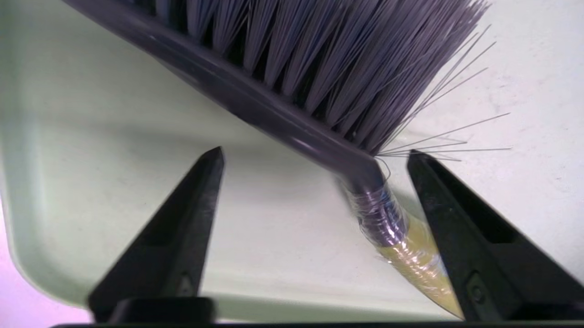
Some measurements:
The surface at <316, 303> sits 7 in from the camera.
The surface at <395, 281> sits 7 in from the camera.
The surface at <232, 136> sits 5 in from the camera.
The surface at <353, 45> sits 4 in from the camera.
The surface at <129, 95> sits 5 in from the camera.
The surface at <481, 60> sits 5 in from the camera.
